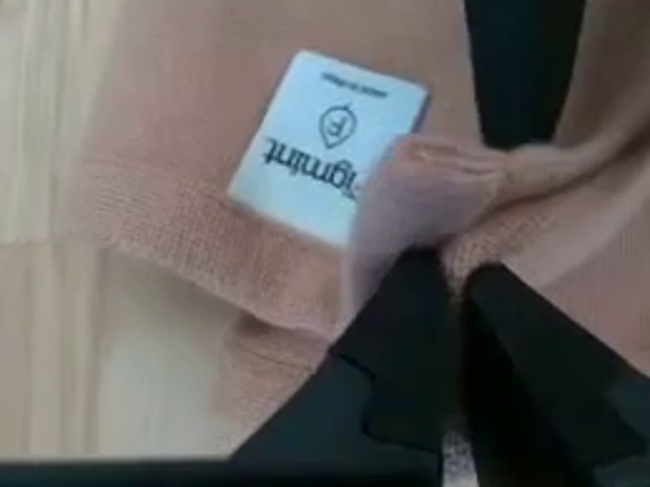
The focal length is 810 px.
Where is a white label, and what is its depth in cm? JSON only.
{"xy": [325, 144], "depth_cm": 17.8}
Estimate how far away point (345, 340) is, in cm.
7.8
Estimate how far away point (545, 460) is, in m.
0.067
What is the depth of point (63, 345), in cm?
16.1
